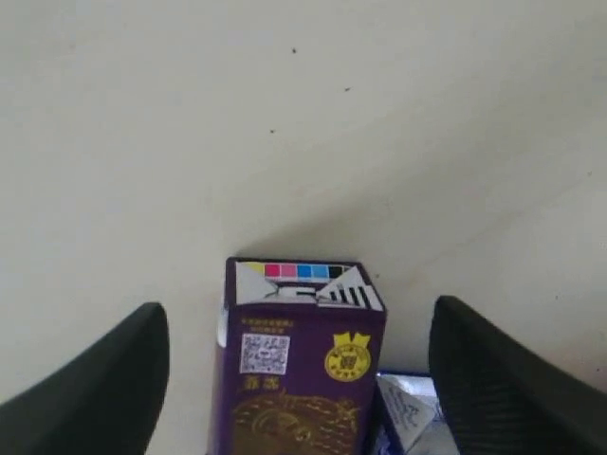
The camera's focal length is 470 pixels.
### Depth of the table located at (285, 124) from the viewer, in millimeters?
Its depth is about 148 millimeters.

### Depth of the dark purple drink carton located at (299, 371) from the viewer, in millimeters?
Its depth is about 141 millimeters.

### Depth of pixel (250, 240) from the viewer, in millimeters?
Its depth is about 159 millimeters.

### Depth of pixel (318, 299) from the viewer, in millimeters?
Its depth is about 142 millimeters.

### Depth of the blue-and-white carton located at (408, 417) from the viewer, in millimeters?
Its depth is about 159 millimeters.

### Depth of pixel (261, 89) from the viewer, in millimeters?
Its depth is about 144 millimeters.

